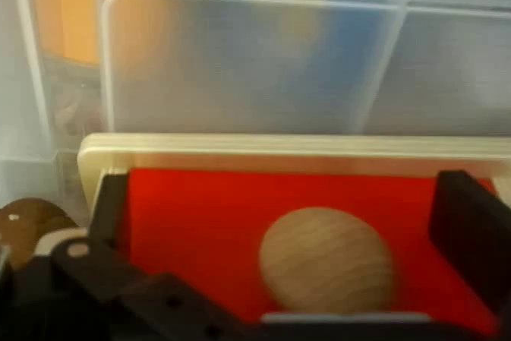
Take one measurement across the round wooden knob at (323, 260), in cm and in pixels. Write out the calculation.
True span ~ 3.7 cm
Endpoints: (258, 260), (392, 260)
Span in pixels = 392 - 258 = 134 px
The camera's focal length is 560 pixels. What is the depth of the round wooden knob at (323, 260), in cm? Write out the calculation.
Depth = focal length * true span / span in pixels = 560 * 3.7 / 134 = 15.5 cm
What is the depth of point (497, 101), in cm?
17.5
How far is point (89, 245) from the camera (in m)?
0.114
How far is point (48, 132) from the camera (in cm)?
19.7
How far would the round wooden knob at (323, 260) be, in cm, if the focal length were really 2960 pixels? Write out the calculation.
Depth = focal length * true span / span in pixels = 2960 * 3.7 / 134 = 81.7 cm
